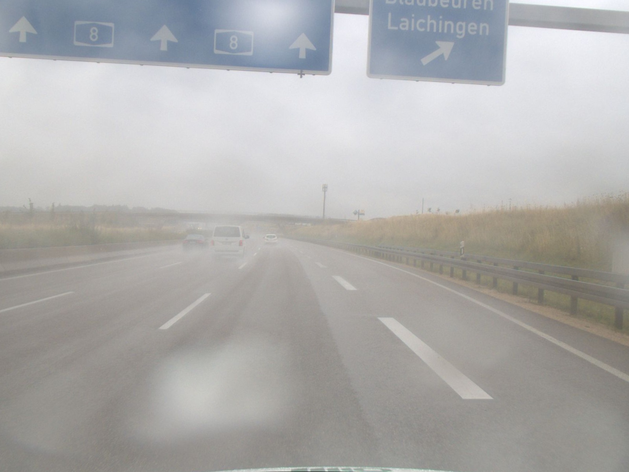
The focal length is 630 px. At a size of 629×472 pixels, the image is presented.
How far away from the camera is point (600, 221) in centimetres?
2666

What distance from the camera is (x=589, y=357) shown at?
811 cm

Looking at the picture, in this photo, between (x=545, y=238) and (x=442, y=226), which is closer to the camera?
(x=442, y=226)

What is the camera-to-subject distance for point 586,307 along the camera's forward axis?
47.4 ft

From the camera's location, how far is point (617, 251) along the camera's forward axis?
794 inches

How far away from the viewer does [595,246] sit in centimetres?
2370

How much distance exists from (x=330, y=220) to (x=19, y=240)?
14.8 m

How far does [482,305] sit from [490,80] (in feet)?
22.0

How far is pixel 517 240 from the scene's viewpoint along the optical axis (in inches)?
1265

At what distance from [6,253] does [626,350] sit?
2159 centimetres

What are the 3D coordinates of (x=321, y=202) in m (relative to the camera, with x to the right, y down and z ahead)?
(0.20, -0.91, 17.92)

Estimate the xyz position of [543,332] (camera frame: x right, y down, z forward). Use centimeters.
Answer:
(359, 144, 998)

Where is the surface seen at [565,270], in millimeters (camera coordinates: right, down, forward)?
(9433, 1216, 23909)

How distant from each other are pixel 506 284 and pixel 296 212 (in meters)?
6.96

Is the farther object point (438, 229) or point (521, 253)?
point (521, 253)

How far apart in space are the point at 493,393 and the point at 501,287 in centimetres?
1392

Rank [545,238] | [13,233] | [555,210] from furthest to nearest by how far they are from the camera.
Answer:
[555,210] > [545,238] > [13,233]

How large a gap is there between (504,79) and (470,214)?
144 inches

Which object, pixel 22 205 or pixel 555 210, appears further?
pixel 555 210

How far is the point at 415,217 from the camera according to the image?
18074 mm

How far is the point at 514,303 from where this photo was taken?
1433cm

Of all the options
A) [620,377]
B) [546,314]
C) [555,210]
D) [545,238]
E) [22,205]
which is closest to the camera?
[620,377]

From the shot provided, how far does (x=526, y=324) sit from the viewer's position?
10.9 metres
